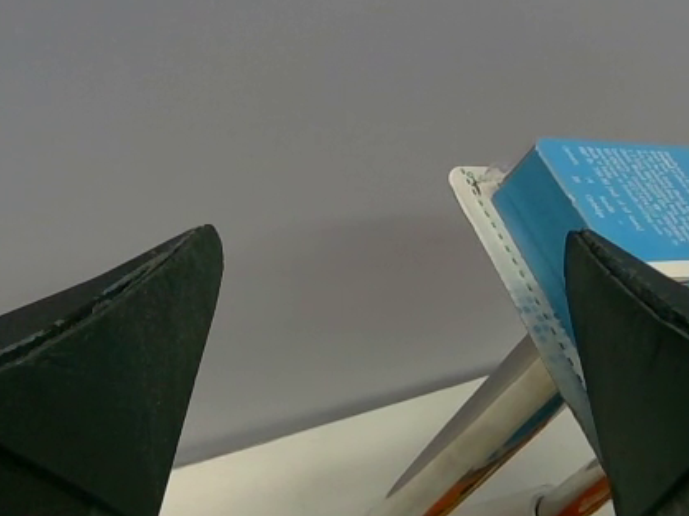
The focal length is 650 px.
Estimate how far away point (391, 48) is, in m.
0.255
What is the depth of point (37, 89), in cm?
20.6
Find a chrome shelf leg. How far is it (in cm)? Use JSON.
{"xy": [470, 439], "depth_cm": 23.1}
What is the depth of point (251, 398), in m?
0.420
